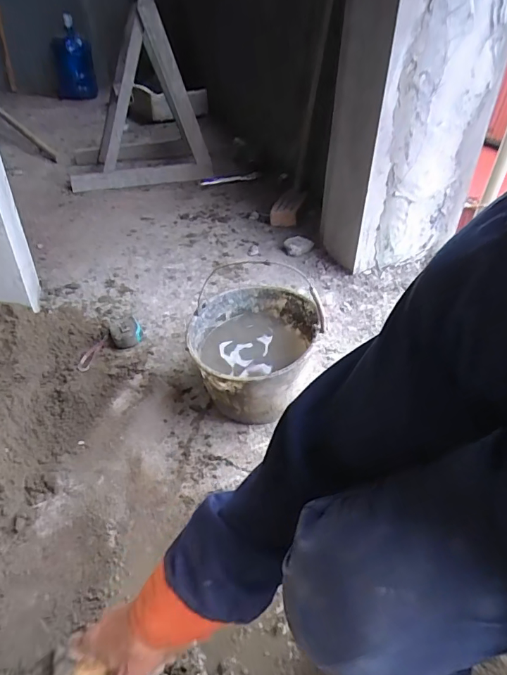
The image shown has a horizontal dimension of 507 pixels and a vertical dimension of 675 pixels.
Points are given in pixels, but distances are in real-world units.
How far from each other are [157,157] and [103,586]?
1859 millimetres

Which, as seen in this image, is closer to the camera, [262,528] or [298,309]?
[262,528]

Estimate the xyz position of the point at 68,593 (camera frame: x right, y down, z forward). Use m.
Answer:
(-0.249, 0.344, 0.614)

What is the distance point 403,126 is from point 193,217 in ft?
2.51

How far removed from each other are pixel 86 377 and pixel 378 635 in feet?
2.64

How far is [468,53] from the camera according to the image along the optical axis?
0.96 m

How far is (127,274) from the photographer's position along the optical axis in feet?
4.26

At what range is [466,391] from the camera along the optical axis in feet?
0.83

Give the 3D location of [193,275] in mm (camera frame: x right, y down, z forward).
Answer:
(-169, -177, 1295)

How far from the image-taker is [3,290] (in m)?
1.02

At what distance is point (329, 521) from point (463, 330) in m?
0.16

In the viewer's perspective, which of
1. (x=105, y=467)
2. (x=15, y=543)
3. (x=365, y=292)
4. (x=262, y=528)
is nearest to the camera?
(x=262, y=528)

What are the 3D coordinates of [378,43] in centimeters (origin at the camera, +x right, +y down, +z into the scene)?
(28.1, -66.1, 102.6)

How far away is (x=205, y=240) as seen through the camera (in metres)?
1.46

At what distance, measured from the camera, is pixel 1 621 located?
0.58 meters

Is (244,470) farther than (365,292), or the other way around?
(365,292)

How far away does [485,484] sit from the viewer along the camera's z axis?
26.5 centimetres

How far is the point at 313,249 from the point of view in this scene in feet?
4.45

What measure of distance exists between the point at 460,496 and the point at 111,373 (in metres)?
0.80

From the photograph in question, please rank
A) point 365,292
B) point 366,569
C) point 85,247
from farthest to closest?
point 85,247, point 365,292, point 366,569

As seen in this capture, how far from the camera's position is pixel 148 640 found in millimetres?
430

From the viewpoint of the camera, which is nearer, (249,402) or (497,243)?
(497,243)

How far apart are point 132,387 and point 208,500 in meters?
0.50
